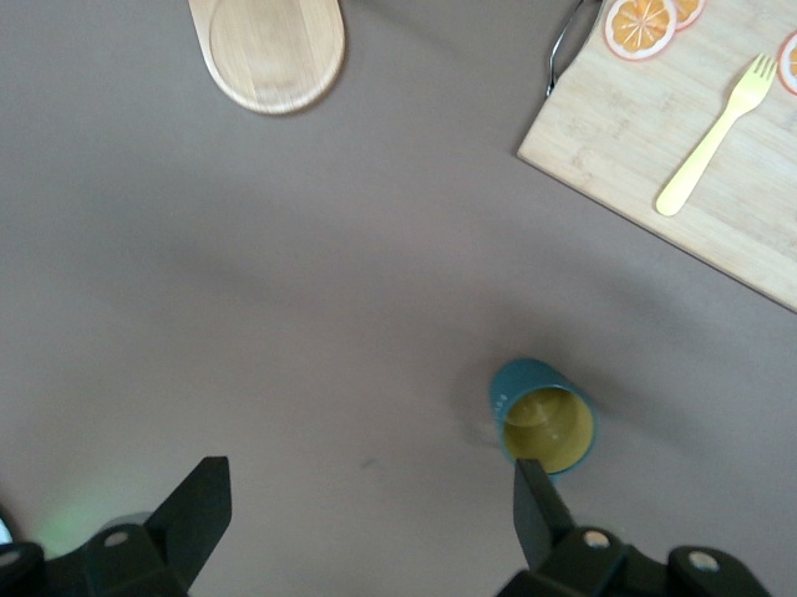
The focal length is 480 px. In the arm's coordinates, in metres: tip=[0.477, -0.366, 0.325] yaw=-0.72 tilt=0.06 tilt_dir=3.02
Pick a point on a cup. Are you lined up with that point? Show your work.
Cup: at (543, 417)
Spot straight below the gripper: (409, 324)
Error right in the image ≈ 0.135 m
Error up in the image ≈ -0.095 m
Image right, in the arm's axes = (cos(yaw), sin(yaw)) = (cos(-0.72), sin(-0.72)) = (0.752, -0.659)
Image up, in the arm's axes = (-sin(yaw), cos(yaw)) = (0.659, 0.752)
Move = error right × image right + error up × image up = 0.135 × (0.752, -0.659) + (-0.095) × (0.659, 0.752) = (0.039, -0.160) m
Target = tip + move = (0.477, -0.366) + (0.039, -0.160) = (0.516, -0.526) m
Length of the move = √(0.039² + (-0.160)²) = 0.165 m
Lined up (within 0.02 m)? 0.165 ≥ 0.02, so no
